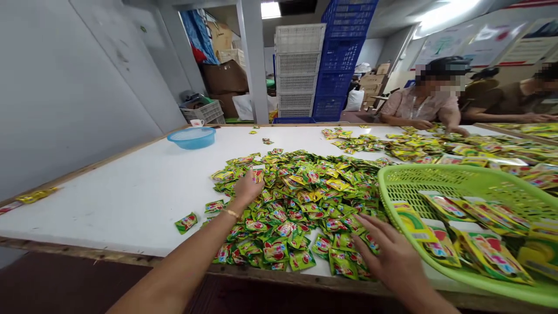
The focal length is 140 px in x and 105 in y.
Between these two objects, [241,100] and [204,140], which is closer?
[204,140]

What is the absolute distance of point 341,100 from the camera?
2.122 metres

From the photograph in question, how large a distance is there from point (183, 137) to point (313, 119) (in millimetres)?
2018

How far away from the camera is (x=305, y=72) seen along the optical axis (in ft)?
5.645

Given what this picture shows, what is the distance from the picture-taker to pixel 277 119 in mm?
2385

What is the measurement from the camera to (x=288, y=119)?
2372 mm

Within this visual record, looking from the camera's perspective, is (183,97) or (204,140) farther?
(183,97)

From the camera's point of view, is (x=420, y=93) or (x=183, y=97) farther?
(x=183, y=97)

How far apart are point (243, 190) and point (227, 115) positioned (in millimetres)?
2498

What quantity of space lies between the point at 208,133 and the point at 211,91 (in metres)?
1.851

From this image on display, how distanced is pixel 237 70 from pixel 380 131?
7.253ft

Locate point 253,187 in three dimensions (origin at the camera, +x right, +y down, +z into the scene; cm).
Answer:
(-6.1, 11.5, 39.5)

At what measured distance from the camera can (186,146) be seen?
0.887 m

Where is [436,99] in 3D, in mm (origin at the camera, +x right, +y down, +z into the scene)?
(1128, -540, 953)

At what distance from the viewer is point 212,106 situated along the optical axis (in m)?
1.873

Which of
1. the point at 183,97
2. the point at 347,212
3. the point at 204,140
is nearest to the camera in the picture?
the point at 347,212

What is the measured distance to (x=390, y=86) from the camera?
2.939m

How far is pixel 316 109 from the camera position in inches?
88.04

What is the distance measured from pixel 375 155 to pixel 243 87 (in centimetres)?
223.5

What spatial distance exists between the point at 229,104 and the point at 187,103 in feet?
2.255

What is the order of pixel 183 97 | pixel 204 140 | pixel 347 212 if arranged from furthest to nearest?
1. pixel 183 97
2. pixel 204 140
3. pixel 347 212

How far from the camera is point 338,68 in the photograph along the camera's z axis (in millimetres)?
1711

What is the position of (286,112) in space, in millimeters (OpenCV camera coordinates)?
(205, -996, 2258)
